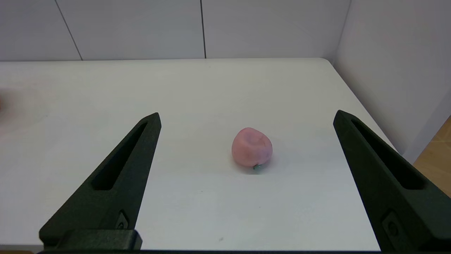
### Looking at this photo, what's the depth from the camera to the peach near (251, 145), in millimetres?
~317 millimetres

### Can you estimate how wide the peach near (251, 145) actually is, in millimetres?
~58 millimetres

